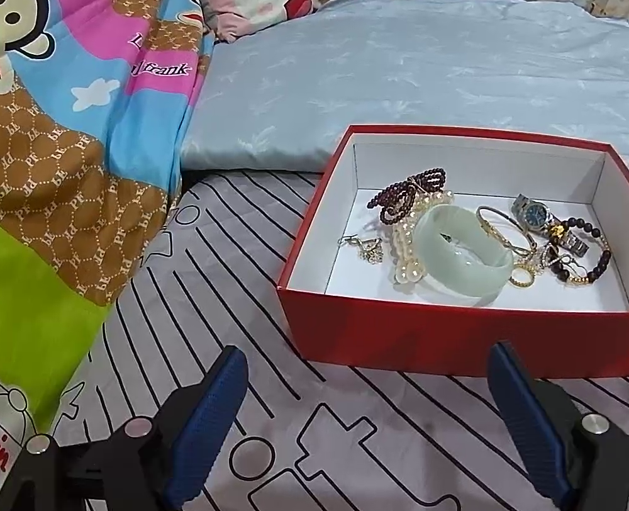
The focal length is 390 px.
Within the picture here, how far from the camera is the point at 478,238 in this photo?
25.0 cm

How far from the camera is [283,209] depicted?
338mm

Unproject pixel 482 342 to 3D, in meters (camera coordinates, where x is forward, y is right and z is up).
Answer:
(0.174, 0.081, -0.043)

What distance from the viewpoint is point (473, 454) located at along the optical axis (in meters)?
0.169

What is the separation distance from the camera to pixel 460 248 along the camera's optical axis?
0.863 ft

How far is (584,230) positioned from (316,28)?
673 millimetres

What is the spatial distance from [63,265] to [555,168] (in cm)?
46.1

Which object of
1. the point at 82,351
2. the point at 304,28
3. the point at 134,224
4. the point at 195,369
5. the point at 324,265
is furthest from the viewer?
the point at 304,28

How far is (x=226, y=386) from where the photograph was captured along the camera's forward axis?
10.2 centimetres

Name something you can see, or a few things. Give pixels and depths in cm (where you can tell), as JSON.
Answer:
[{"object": "pale green bangle", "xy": [461, 257]}, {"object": "pearl bracelet", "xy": [406, 248]}, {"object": "light blue pillow", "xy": [490, 80], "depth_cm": 42.3}, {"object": "gold ring", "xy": [522, 277]}, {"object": "watch", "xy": [534, 213], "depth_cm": 27.2}, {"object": "dark purple bead bracelet", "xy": [408, 192]}]

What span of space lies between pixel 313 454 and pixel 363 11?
35.56 inches

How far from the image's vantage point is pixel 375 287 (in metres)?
0.263

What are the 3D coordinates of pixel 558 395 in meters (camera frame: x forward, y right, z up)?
(0.076, 0.058, -0.035)

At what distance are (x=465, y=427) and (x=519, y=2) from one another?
1026 mm

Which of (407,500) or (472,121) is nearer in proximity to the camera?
(407,500)

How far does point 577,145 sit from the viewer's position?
25.5 centimetres

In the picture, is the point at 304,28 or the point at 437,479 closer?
the point at 437,479

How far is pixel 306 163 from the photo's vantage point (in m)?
0.351
